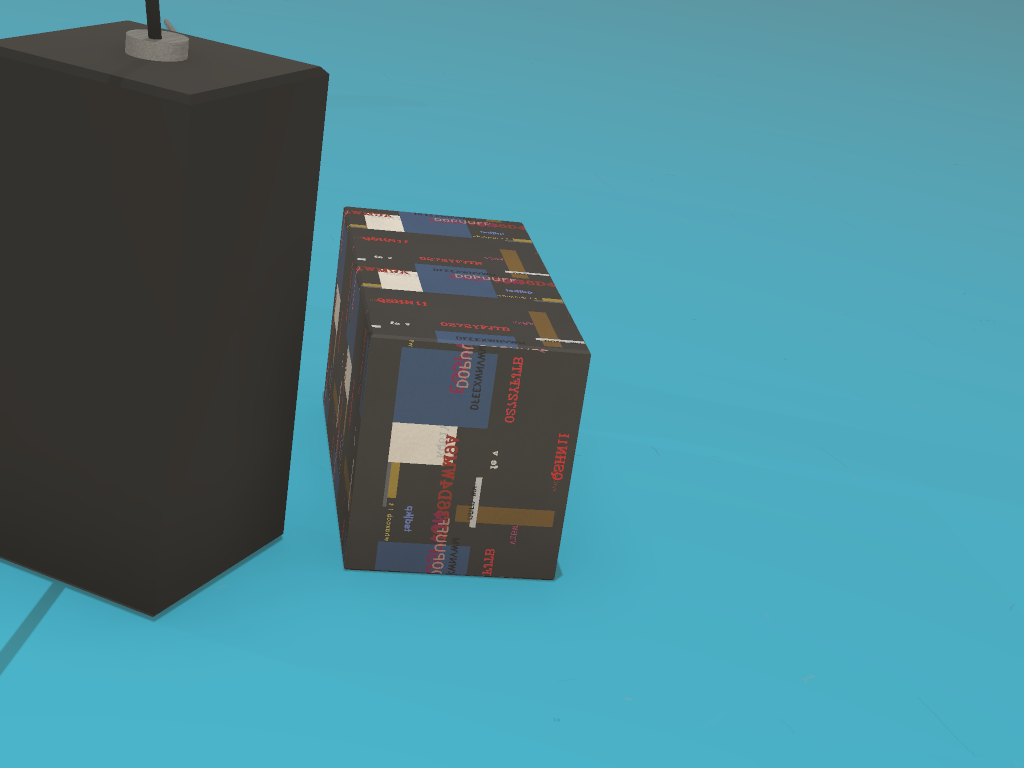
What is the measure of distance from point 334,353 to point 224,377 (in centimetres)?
13.4

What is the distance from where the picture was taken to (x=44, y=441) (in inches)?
19.04

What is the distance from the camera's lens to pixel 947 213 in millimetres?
1064

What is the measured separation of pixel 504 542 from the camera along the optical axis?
53.2cm

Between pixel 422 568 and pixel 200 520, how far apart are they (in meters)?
0.075

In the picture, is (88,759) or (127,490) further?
(127,490)

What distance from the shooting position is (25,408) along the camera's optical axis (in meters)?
0.483

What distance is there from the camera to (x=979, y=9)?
202.9 cm

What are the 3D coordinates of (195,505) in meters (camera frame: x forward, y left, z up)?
(0.487, 0.089, -0.034)

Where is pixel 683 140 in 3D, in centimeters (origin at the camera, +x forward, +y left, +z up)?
(115.4, -11.4, 16.1)

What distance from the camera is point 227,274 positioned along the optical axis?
0.469m

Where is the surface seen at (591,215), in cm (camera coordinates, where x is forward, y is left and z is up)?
(94.7, -4.3, 9.2)

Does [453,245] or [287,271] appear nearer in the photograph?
[287,271]

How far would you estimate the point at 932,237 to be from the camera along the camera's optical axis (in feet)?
3.295

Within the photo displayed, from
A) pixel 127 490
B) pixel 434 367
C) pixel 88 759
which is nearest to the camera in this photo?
pixel 88 759

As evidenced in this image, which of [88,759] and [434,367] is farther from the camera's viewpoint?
[434,367]

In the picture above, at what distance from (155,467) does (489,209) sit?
0.482m

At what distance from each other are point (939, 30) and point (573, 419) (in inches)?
55.79

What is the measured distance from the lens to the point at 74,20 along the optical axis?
4.089ft

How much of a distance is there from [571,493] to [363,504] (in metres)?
0.105

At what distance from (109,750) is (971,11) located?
1.773 meters

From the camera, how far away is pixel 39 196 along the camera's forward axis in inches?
18.13

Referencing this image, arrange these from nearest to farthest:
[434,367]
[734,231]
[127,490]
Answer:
1. [127,490]
2. [434,367]
3. [734,231]
